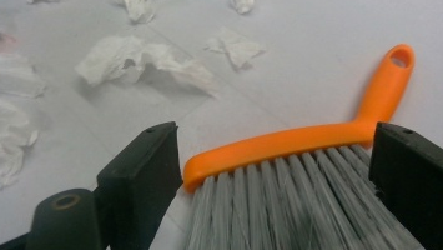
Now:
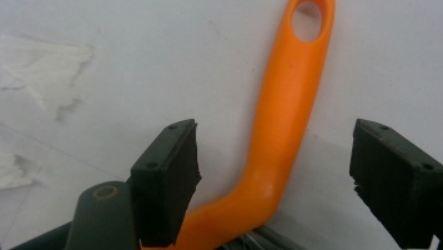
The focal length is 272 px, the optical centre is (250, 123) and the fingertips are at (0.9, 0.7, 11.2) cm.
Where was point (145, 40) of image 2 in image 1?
[297, 53]
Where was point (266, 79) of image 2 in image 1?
[372, 79]
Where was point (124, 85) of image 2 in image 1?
[280, 67]
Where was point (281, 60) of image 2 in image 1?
[384, 70]
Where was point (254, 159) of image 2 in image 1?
[363, 112]
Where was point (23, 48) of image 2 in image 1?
[233, 35]
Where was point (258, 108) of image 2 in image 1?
[367, 91]
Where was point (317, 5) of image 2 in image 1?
[404, 57]
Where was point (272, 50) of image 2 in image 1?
[377, 68]
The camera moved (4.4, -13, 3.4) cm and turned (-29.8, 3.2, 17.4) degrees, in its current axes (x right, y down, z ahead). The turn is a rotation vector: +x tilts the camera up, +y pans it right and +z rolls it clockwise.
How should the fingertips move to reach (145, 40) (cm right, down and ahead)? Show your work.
In image 1: (297, 53)
Lens distortion: small
Without the rotation = (297, 53) rotated by (29.8, -3.2, -17.4) degrees = (237, -152)
Disparity in y = -152 - 40 = -192 px
Pixels from centre = -152 - 123 = -275 px
Depth = (focal length * move down - pixels from centre * move ahead) / disparity = (272 * (-13) - (-275) * 3.4) / (-192) = (-3536 - (-935)) / (-192) = -2601 / (-192) = 13.5 cm
Right of the camera = (x - centre x) * depth / focal length = (145 - 250) * 13.5 / 272 = -5.2 cm
Down from the camera = (y - centre y) * depth / focal length = (40 - 123) * 13.5 / 272 = -4.1 cm
Offset = (right, down, depth) - fingertips = (-5.2, -4.1, 13.5) - (0.9, 0.7, 11.2) = (-6.1, -4.8, 2.3) cm
Would the fingertips close on that exact spot? no
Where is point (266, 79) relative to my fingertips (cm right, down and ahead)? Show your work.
In image 1: (372, 79)
Lens distortion: small
Without the rotation = (372, 79) rotated by (29.8, -3.2, -17.4) degrees = (339, -139)
Disparity in y = -139 - 79 = -218 px
Pixels from centre = -139 - 123 = -262 px
Depth = (focal length * move down - pixels from centre * move ahead) / disparity = (272 * (-13) - (-262) * 3.4) / (-218) = (-3536 - (-890.8)) / (-218) = -2645.2 / (-218) = 12.1 cm
Right of the camera = (x - centre x) * depth / focal length = (266 - 250) * 12.1 / 272 = 0.7 cm
Down from the camera = (y - centre y) * depth / focal length = (79 - 123) * 12.1 / 272 = -2.0 cm
Offset = (right, down, depth) - fingertips = (0.7, -2.0, 12.1) - (0.9, 0.7, 11.2) = (-0.2, -2.7, 0.9) cm
Would the fingertips close on that exact spot? no
